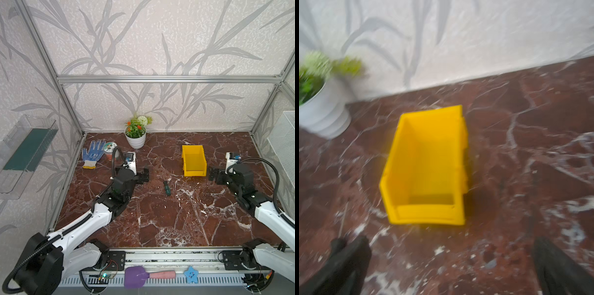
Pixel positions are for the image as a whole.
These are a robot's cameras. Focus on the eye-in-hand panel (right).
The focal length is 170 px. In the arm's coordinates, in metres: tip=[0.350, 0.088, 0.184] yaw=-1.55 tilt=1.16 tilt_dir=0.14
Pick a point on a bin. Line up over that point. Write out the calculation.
Bin: pixel (428, 158)
Going straight down, the gripper lands at: (484, 271)
Offset right in the image ≈ -0.092 m
Offset up in the image ≈ 0.182 m
Image right, in the arm's axes = (cos(yaw), sin(yaw)) = (cos(-1.55), sin(-1.55)) = (0.021, -1.000)
Image up, in the arm's axes = (-sin(yaw), cos(yaw)) = (1.000, 0.021)
Move = offset right · image right + offset up · image up = -0.092 · (0.021, -1.000) + 0.182 · (1.000, 0.021) = (0.180, 0.096) m
Target = tip + move = (0.350, 0.088) + (0.180, 0.096) = (0.530, 0.184) m
Length of the move = √(0.180² + 0.096²) = 0.204 m
Lined up before the move (within 0.02 m)? 0.204 ≥ 0.02, so no
